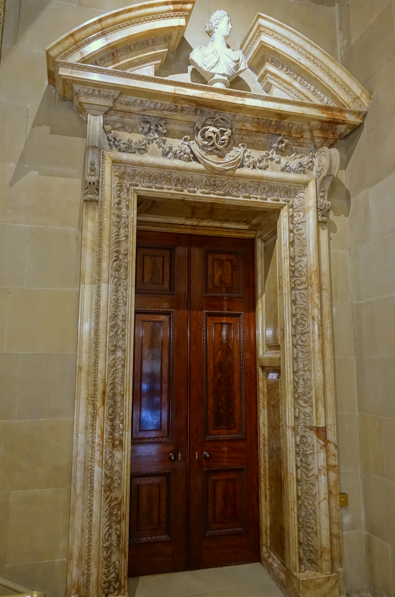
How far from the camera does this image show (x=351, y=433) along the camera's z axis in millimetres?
2916

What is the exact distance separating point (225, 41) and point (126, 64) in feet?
2.41

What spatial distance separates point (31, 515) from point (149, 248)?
192 cm

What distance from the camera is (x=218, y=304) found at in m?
3.35

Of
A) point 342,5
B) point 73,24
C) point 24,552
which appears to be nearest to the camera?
point 24,552

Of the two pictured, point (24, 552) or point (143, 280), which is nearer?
point (24, 552)

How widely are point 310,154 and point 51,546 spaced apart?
299 centimetres

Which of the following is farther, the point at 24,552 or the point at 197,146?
the point at 197,146

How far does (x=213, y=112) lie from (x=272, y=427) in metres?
2.27

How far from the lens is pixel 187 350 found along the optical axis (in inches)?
127

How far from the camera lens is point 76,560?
2338mm

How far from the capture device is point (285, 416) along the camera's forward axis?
9.23 feet

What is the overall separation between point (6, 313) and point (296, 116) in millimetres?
2255

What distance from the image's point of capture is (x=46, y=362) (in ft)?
8.14

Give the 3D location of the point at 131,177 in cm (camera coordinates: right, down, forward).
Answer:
(-42, -77, 269)

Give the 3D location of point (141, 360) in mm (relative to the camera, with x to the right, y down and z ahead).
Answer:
(-412, 463, 3139)

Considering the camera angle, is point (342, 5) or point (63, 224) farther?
point (342, 5)

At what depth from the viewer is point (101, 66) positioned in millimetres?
2591

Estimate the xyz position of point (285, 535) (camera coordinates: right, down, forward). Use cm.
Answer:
(57, 154, 276)

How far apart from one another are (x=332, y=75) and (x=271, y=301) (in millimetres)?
1651

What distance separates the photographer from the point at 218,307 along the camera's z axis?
335 cm

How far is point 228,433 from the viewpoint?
3.23m

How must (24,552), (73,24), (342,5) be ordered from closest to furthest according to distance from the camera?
1. (24,552)
2. (73,24)
3. (342,5)
